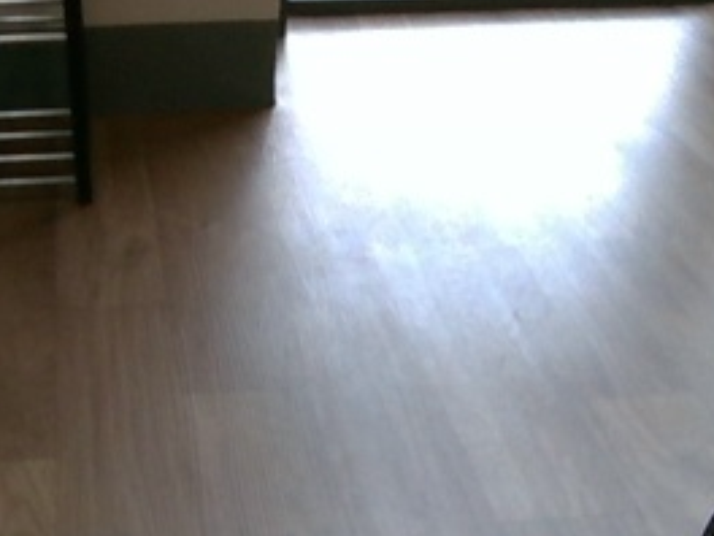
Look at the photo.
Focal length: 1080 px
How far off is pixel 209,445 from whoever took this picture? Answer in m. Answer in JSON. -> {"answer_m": 0.855}
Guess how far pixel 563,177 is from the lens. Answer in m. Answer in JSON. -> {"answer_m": 1.319}
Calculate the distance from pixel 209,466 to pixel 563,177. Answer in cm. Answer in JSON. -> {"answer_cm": 65.2}
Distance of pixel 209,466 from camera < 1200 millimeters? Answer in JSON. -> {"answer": true}
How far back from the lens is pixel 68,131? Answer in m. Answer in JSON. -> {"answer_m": 1.290}
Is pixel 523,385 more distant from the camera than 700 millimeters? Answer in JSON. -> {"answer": true}
